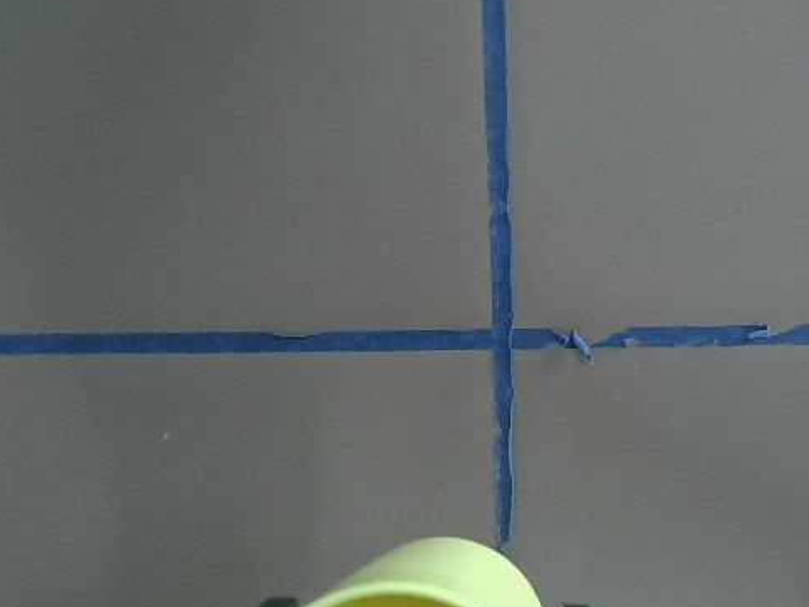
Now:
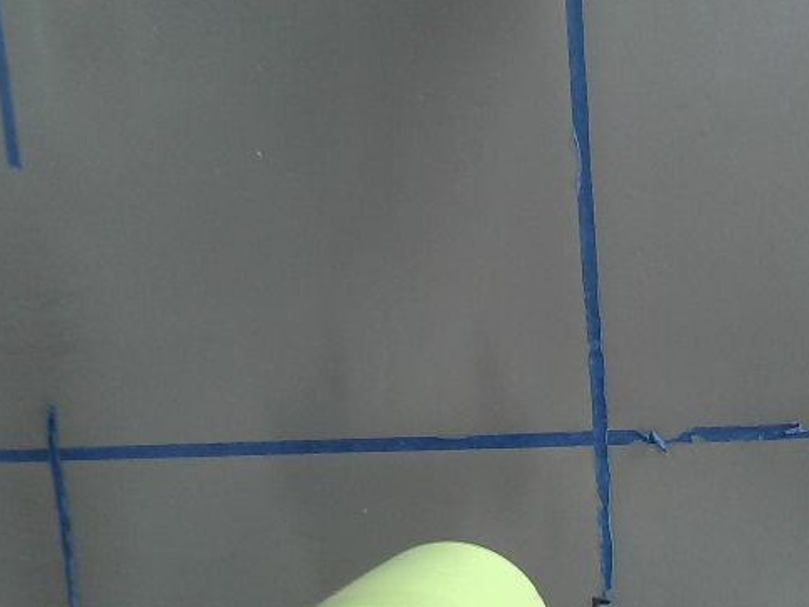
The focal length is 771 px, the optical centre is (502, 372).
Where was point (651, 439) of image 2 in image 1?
[571, 342]
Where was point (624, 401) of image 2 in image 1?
[537, 288]
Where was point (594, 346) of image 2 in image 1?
[499, 208]
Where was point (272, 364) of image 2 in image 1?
[20, 218]
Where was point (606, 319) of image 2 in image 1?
[515, 169]
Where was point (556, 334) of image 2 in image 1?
[444, 188]
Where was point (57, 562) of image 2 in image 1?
out of view
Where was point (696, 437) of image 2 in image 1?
[631, 341]
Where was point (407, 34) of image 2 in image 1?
out of view
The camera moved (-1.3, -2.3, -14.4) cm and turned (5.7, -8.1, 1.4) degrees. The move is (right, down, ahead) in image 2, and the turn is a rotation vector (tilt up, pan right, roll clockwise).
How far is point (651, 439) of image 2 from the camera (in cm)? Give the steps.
Match in image 1: (571, 342)
Lens distortion: small
Corrected for the turn = (571, 342) rotated by (-5.7, 8.1, -1.4) degrees = (683, 416)
Shift in x = 683 − 651 = 32 px
Pixels from centre = 683 − 502 = 181 px
Depth = (focal length × move right − pixels from centre × move ahead) ÷ shift = (771 × (-1.3) − 181 × (-14.4)) ÷ 32 = (-1002.3 − (-2606.4)) ÷ 32 = 1604.1 ÷ 32 = 50.1 cm
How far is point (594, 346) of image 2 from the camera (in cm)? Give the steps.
Match in image 1: (499, 208)
Lens distortion: small
Corrected for the turn = (499, 208) rotated by (-5.7, 8.1, -1.4) degrees = (605, 285)
Shift in y = 285 − 346 = -61 px
Pixels from centre = 285 − 372 = -87 px
Depth = (focal length × move down − pixels from centre × move ahead) ÷ shift = (771 × (-2.3) − (-87) × (-14.4)) ÷ (-61) = (-1773.3 − 1252.8) ÷ (-61) = -3026.1 ÷ (-61) = 49.6 cm
